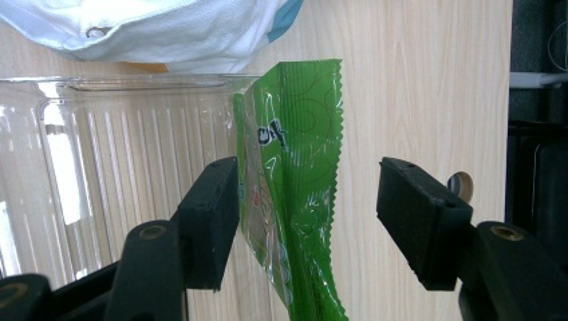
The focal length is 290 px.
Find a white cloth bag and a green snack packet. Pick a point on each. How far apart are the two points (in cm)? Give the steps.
White cloth bag: pixel (201, 36), depth ~ 13.8 cm
Green snack packet: pixel (288, 110), depth ~ 10.3 cm
Gap in the image plane ~ 5.8 cm
Depth gap = 13.8 - 10.3 = 3.5 cm
Distance = sqrt(gap in the image plane**2 + depth gap**2) = sqrt(5.8**2 + 3.5**2) = 6.8 cm
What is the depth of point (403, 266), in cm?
32.4
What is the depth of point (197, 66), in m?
0.17
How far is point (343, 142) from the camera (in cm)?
27.8
